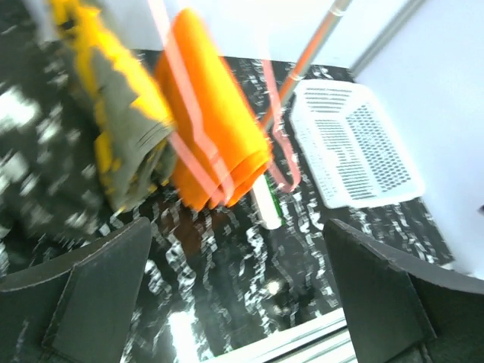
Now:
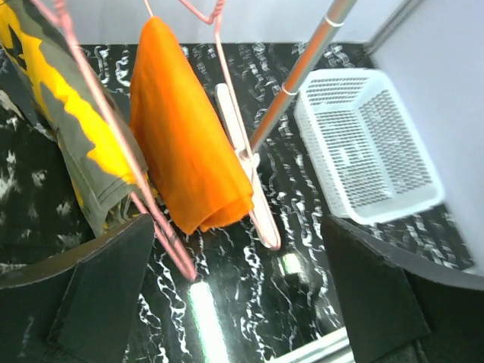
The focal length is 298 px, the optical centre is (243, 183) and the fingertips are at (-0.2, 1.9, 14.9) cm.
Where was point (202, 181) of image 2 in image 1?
[224, 141]
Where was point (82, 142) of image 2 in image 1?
[127, 93]
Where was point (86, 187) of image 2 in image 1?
[124, 137]
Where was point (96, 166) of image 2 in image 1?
[139, 114]
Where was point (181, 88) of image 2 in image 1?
[209, 64]
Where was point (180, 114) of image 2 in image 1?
[207, 84]
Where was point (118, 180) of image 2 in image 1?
[158, 124]
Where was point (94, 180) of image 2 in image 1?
[135, 126]
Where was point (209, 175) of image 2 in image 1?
[232, 132]
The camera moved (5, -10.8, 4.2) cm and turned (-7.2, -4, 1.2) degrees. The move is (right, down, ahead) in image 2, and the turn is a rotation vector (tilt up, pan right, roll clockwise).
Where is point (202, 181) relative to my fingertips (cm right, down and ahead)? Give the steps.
Same point in image 1: (224, 141)
Lens distortion: small
With the camera's turn undone = (224, 141) rotated by (7.2, 4, -1.2) degrees = (243, 102)
Shift in y = 102 - 181 = -79 px
Pixels from centre = 102 - 183 = -81 px
Depth = (focal length * move down - pixels from centre * move ahead) / shift = (298 * (-10.8) - (-81) * 4.2) / (-79) = (-3218.4 - (-340.2)) / (-79) = -2878.2 / (-79) = 36.4 cm
Right of the camera = (x - centre x) * depth / focal length = (202 - 243) * 36.4 / 298 = -5.0 cm
Down from the camera = (y - centre y) * depth / focal length = (181 - 183) * 36.4 / 298 = -0.2 cm
From the fingertips = (right, down, depth) - fingertips = (-5.0, -0.2, 36.4) - (-0.2, 1.9, 14.9) = (-4.8, -2.1, 21.5) cm
Would the fingertips close on that exact spot? no
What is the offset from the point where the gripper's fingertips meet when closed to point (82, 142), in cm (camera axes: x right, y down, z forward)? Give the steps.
Same point in image 1: (127, 93)
Lens distortion: small
With the camera's turn undone = (127, 93) rotated by (7.2, 4, -1.2) degrees = (143, 56)
Shift in y = 56 - 142 = -86 px
Pixels from centre = 56 - 183 = -127 px
Depth = (focal length * move down - pixels from centre * move ahead) / shift = (298 * (-10.8) - (-127) * 4.2) / (-86) = (-3218.4 - (-533.4)) / (-86) = -2685 / (-86) = 31.2 cm
Right of the camera: about -17.0 cm
Down from the camera: about -4.4 cm
From the fingertips = (right, down, depth) - fingertips = (-17.0, -4.4, 31.2) - (-0.2, 1.9, 14.9) = (-16.8, -6.3, 16.3) cm
Would the fingertips close on that exact spot? no
